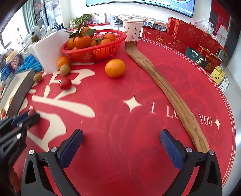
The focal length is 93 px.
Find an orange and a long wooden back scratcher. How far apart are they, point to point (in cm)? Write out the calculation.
Orange: at (115, 68), depth ≈ 14.6 cm
Long wooden back scratcher: at (165, 90), depth ≈ 14.3 cm
Offset across the image ≈ 9.2 cm
Depth offset = 14.6 − 14.3 = 0.3 cm
Straight-line distance = √(offset across the image² + depth offset²) = √(9.2² + 0.3²) = 9.2 cm
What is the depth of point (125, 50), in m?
0.229
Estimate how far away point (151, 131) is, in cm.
11.5
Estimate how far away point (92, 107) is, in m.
0.134
